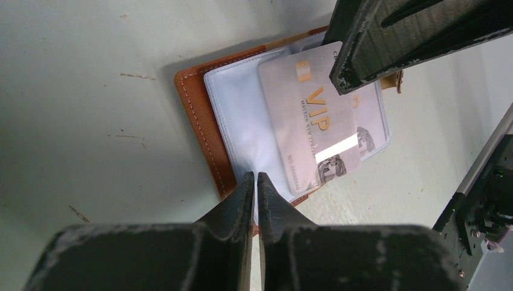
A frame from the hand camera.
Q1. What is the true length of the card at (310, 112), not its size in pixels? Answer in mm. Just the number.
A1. 85

